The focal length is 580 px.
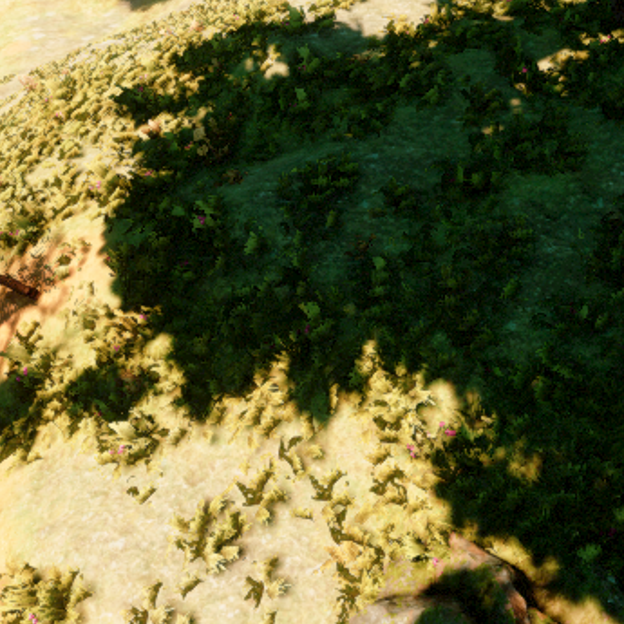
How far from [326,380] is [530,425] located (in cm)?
230

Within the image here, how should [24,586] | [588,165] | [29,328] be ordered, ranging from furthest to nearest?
1. [29,328]
2. [588,165]
3. [24,586]

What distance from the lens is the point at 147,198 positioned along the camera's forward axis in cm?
941

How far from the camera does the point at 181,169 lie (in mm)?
9714

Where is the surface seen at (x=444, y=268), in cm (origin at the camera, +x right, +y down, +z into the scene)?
(162, -54, 692)

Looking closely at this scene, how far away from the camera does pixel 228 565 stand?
6229mm

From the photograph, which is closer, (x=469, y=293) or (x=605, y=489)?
(x=605, y=489)

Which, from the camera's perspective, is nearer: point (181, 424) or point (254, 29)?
point (181, 424)

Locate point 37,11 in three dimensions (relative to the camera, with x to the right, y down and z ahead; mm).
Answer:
(-18303, -20234, 39155)

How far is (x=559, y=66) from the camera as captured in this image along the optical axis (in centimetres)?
879

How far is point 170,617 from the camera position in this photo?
592 cm

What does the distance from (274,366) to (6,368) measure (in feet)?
14.8

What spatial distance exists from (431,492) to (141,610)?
3154 mm

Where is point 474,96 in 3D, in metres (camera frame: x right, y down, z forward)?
(2.54, -3.35, 8.68)

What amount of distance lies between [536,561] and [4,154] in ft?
40.1

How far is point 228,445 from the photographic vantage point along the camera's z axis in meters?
6.90

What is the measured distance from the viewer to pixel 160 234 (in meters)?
8.41

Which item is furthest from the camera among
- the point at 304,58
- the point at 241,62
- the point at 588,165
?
the point at 241,62

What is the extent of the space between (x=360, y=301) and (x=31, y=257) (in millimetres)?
5963

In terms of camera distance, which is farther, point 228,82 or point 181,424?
point 228,82

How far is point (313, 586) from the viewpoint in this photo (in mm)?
5991

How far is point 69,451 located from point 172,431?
151 cm

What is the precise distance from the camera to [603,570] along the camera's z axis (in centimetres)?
503
